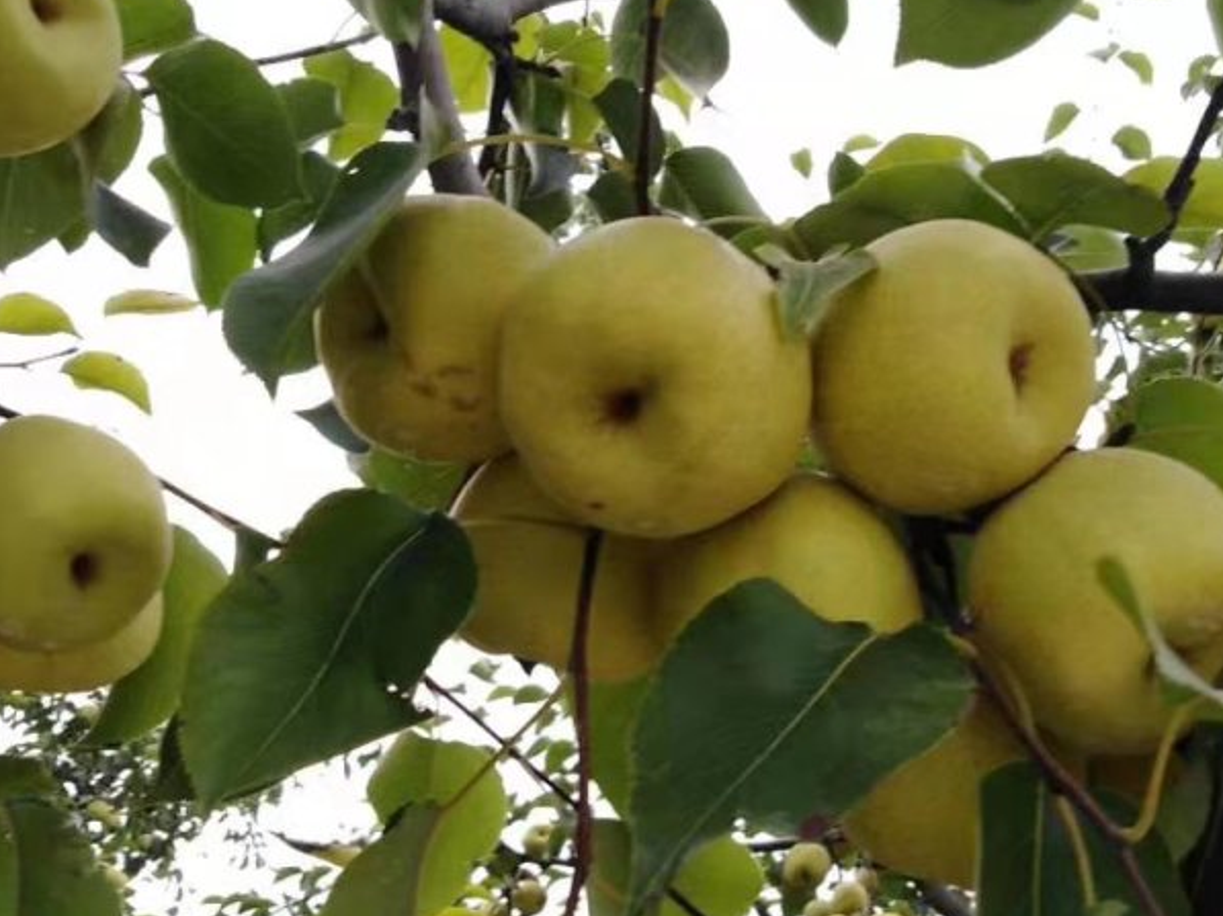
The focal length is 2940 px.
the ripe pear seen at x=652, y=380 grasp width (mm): 76
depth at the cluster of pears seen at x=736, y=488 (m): 0.717
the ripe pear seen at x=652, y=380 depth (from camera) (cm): 69.7
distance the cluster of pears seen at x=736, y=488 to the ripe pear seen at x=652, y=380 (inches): 1.5
